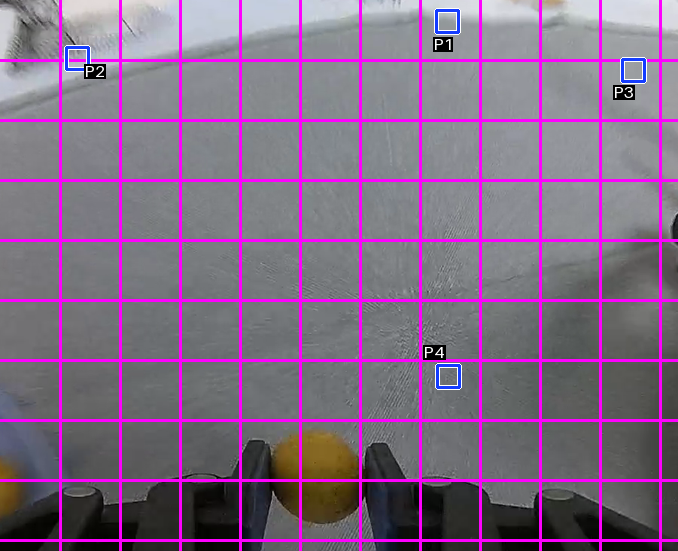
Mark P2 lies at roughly 0.333 m from the camera.
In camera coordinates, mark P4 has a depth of 0.242 m.
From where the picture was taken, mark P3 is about 0.368 m away.
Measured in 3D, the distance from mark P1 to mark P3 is 0.149 m.
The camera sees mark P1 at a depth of 0.371 m.
